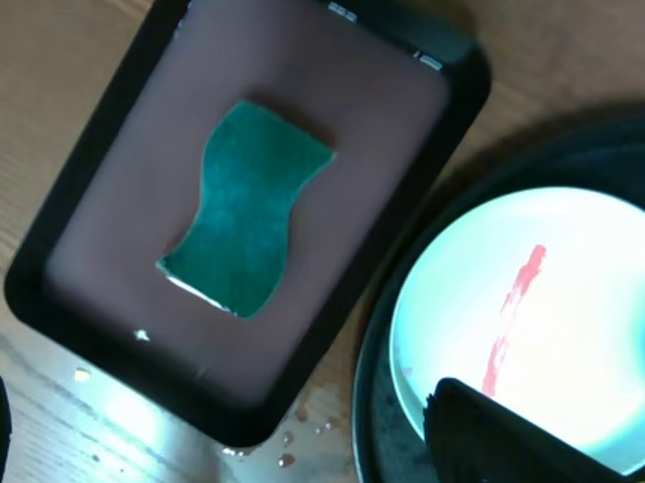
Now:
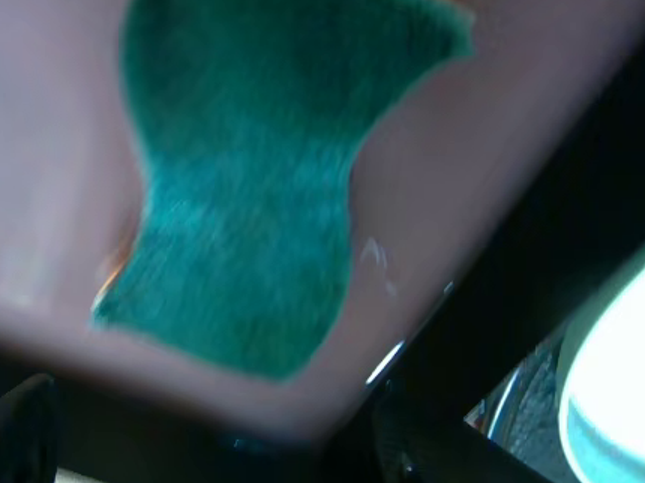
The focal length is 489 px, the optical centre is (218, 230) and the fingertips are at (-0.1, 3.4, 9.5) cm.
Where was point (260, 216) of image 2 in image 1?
[250, 220]
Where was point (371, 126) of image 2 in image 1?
[298, 188]
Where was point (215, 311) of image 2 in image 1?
[220, 265]
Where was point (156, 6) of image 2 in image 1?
[226, 128]
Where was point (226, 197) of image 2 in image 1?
[236, 207]
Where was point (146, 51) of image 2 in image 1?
[218, 143]
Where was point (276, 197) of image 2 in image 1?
[257, 212]
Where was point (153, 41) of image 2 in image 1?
[222, 140]
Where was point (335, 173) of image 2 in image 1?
[283, 208]
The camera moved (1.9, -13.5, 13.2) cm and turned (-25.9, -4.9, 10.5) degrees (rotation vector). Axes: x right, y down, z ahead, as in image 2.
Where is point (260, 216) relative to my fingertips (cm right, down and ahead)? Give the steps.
Match in image 1: (250, 220)
Lens distortion: small
Corrected for the turn = (250, 220) rotated by (25.9, 4.9, -10.5) degrees = (275, -31)
Parallax in y = -31 - 216 = -247 px
Pixels from centre = -31 - 230 = -261 px
Depth = (focal length · move down - pixels from centre · move ahead) / parallax = (489 · (-13.5) - (-261) · 13.2) / (-247) = (-6601.5 - (-3445.2)) / (-247) = -3156.3 / (-247) = 12.8 cm
Right of the camera = (x - centre x) · depth / focal length = (260 - 218) · 12.8 / 489 = 1.1 cm
Down from the camera = (y - centre y) · depth / focal length = (216 - 230) · 12.8 / 489 = -0.4 cm
From the fingertips = (right, down, depth) - fingertips = (1.1, -0.4, 12.8) - (-0.1, 3.4, 9.5) = (1.2, -3.8, 3.3) cm
Would closing now pinch that exact spot? no
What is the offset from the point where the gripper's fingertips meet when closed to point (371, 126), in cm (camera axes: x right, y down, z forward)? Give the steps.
Match in image 1: (298, 188)
Lens distortion: small
Corrected for the turn = (298, 188) rotated by (25.9, 4.9, -10.5) degrees = (326, -86)
Parallax in y = -86 - 126 = -212 px
Pixels from centre = -86 - 230 = -316 px
Depth = (focal length · move down - pixels from centre · move ahead) / parallax = (489 · (-13.5) - (-316) · 13.2) / (-212) = (-6601.5 - (-4171.2)) / (-212) = -2430.3 / (-212) = 11.5 cm
Right of the camera = (x - centre x) · depth / focal length = (371 - 218) · 11.5 / 489 = 3.6 cm
Down from the camera = (y - centre y) · depth / focal length = (126 - 230) · 11.5 / 489 = -2.4 cm
From the fingertips = (right, down, depth) - fingertips = (3.6, -2.4, 11.5) - (-0.1, 3.4, 9.5) = (3.7, -5.8, 2.0) cm
Would closing now pinch that exact spot? no
